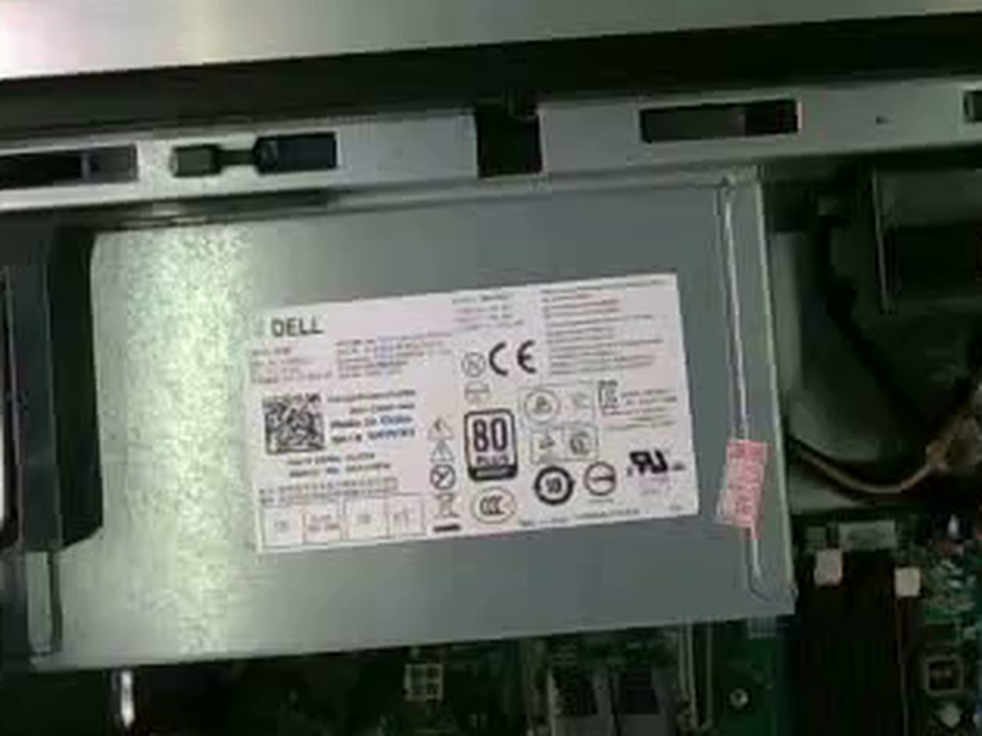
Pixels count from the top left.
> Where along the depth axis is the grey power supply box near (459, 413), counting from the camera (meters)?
roughly 0.216 meters
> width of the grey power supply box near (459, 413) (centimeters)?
roughly 7.7 centimeters
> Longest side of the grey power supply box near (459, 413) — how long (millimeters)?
roughly 118 millimeters
